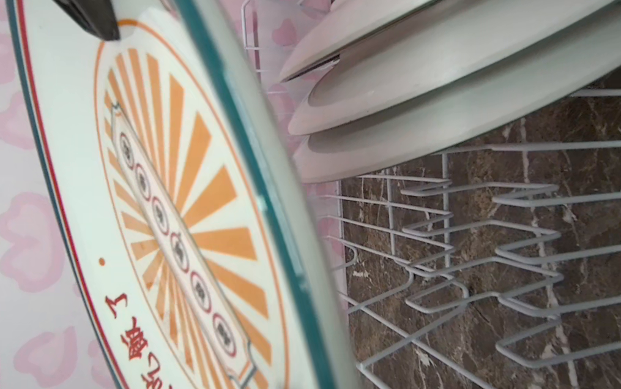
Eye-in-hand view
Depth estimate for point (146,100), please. About 11.6 cm
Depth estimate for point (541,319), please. About 29.8 cm
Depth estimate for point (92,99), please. About 15.5 cm
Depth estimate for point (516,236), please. About 31.0 cm
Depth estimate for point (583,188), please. About 26.0 cm
